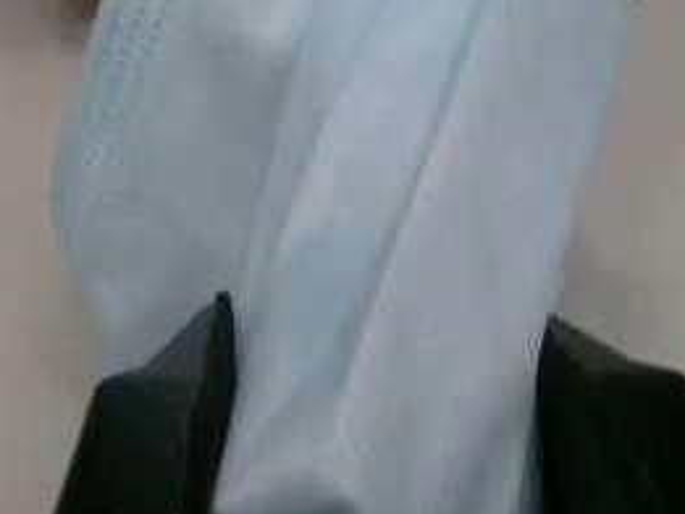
Q: Of point x=612, y=177 and point x=22, y=389, which sits deeper in the scene?
A: point x=612, y=177
Q: How far do you reckon point x=22, y=389 is from point x=11, y=499? I need it in m. Leave out the unit.
A: 0.019
Q: how far behind point x=11, y=499, depth-wise, is point x=599, y=292? I need it in m. Leave out the unit.
A: 0.022
Q: what depth is point x=229, y=302 at
I need it in m. Leave out the unit.
A: 0.136
Q: Need depth of point x=14, y=394 from the camera. I need it in m. Leave out the unit.
A: 0.144
Q: From this vantage point, how far off is point x=657, y=313? I need it in m. Leave out the unit.
A: 0.148
Q: How far do you reckon point x=657, y=313 is from point x=14, y=394? I need it in m. Leave out the unit.
A: 0.112
